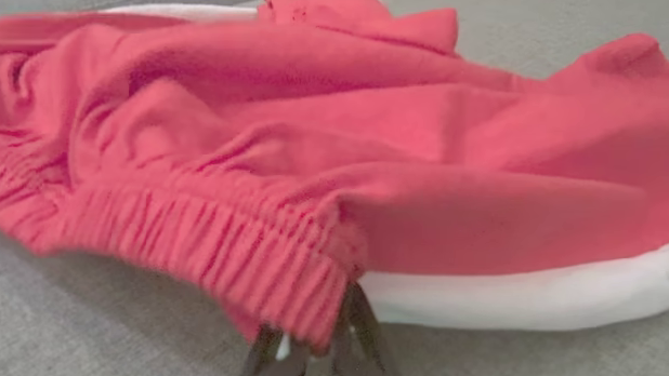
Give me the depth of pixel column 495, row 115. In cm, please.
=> 17.1 cm
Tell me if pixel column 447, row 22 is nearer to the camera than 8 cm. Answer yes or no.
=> no
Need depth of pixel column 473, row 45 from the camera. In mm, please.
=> 314 mm
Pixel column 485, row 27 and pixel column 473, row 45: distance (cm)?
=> 3.5 cm
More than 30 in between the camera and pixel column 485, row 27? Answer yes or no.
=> no
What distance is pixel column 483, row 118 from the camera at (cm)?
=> 16.8 cm
